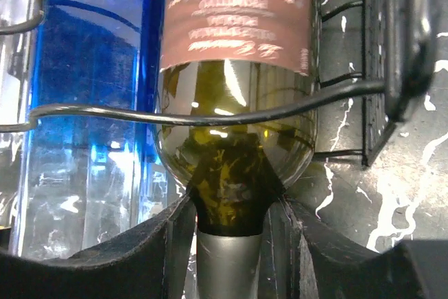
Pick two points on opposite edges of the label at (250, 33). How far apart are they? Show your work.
True size ≈ 5.7 cm
Edges: (163, 31), (309, 36)
Apparent size = √((309 - 163)² + (36 - 31)²) = 146 px
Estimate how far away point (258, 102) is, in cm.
10.4
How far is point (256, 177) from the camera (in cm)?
11.2
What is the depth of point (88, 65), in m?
0.150
